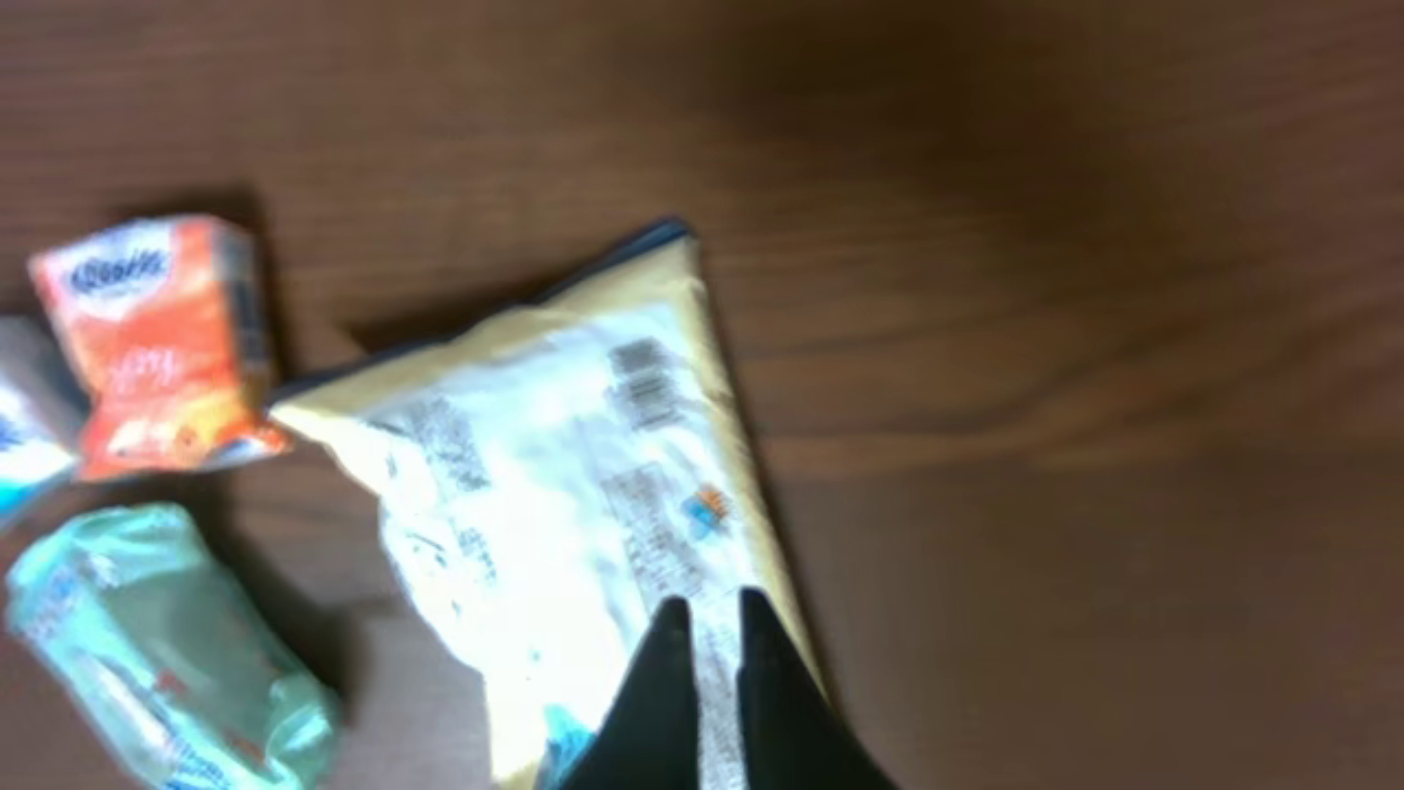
What is the real-world size of the orange packet at <148, 295> at its longest?
A. 14 centimeters
B. 7 centimeters
B.

Estimate the distance between the camera and the orange packet at <148, 295>.
A. 21 centimeters
B. 11 centimeters
A.

